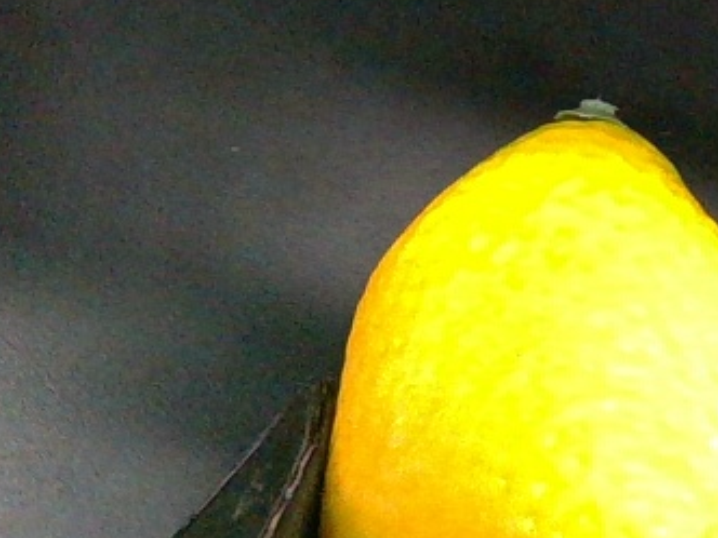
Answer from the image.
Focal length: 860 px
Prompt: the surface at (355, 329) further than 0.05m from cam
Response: Yep

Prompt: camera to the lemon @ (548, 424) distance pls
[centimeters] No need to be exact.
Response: It's roughly 7cm from the lens.

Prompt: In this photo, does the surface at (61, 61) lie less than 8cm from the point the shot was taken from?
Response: Nope

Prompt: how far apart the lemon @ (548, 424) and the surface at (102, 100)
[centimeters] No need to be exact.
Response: ~12cm

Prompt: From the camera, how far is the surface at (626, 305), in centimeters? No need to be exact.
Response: 7cm from the camera.

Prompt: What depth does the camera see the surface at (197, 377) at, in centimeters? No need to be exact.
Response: Estimated at 16cm.

